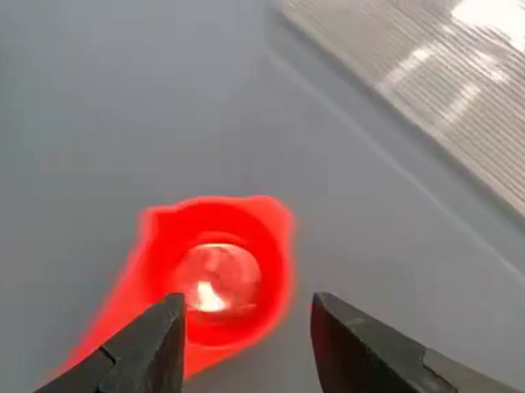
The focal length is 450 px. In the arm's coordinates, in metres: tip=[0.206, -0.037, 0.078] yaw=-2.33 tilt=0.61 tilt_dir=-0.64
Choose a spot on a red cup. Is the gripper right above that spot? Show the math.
Red cup: at (213, 277)
Spot straight below the gripper: (259, 334)
Offset right in the image ≈ -0.017 m
Offset up in the image ≈ 0.022 m
Image right, in the arm's axes = (cos(yaw), sin(yaw)) = (cos(-2.33), sin(-2.33)) = (-0.688, -0.725)
Image up, in the arm's axes = (-sin(yaw), cos(yaw)) = (0.725, -0.688)
Move = offset right × image right + offset up × image up = -0.017 × (-0.688, -0.725) + 0.022 × (0.725, -0.688) = (0.028, -0.003) m
Goal = tip + move = (0.206, -0.037) + (0.028, -0.003) = (0.234, -0.040) m
Distance to move = √(0.028² + (-0.003)²) = 0.028 m
Lined up (within 0.02 m)? 0.028 ≥ 0.02, so no
